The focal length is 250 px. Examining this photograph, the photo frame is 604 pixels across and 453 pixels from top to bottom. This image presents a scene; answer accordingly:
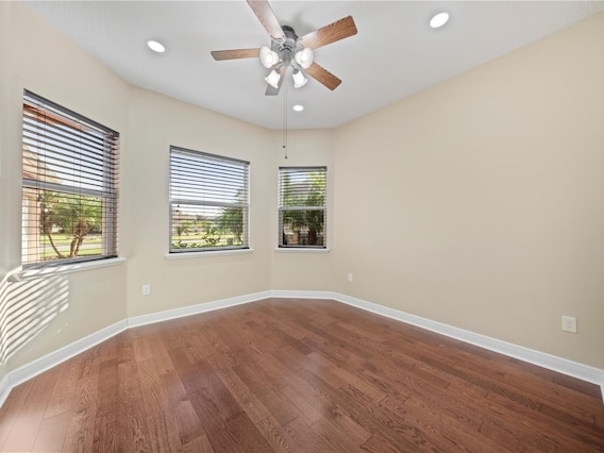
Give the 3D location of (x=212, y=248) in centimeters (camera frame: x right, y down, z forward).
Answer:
(-127, 31, 352)

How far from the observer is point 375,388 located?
69.8 inches

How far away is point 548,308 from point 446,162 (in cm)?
159

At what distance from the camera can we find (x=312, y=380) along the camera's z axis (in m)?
1.88

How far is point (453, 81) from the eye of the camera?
257cm

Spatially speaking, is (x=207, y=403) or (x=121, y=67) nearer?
(x=207, y=403)

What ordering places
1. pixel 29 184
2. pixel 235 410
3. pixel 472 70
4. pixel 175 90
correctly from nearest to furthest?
1. pixel 235 410
2. pixel 29 184
3. pixel 472 70
4. pixel 175 90

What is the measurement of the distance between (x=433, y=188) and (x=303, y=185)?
6.43ft

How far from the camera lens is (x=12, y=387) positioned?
1822 mm

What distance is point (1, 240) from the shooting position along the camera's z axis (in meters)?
1.72

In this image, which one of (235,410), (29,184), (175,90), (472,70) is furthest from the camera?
(175,90)

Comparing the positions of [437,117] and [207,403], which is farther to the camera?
[437,117]

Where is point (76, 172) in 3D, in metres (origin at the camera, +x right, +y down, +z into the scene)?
(-2.10, -0.50, 2.34)

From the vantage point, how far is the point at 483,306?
237 centimetres

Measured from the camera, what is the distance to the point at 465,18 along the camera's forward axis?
1837mm

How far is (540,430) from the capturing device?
4.56 feet

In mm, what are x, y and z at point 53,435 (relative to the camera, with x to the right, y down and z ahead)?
(-1391, 1173, 1413)

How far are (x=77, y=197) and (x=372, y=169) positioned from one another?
3304 mm

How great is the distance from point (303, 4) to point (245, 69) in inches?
37.5

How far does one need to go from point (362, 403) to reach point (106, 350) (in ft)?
7.72

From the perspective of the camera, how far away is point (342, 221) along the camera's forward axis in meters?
3.81

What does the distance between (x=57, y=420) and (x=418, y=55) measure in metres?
3.81
